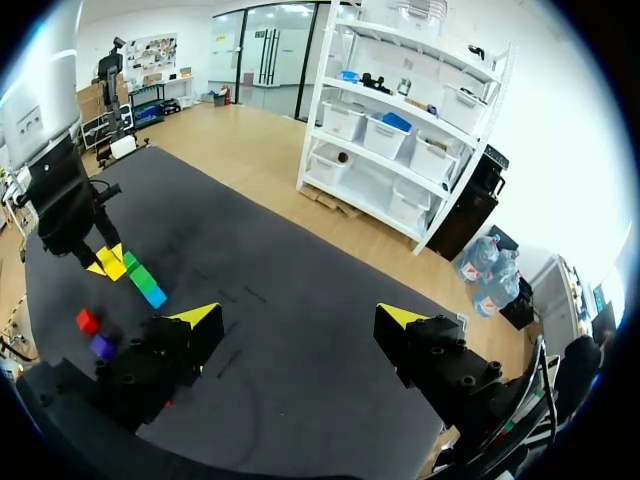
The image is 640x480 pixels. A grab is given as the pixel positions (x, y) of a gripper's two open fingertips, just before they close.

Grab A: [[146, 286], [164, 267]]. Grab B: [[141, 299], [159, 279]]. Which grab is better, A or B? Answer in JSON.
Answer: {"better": "B", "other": "finger_hits_object"}

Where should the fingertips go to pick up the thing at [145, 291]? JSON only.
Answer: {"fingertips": [[139, 298], [160, 278]]}

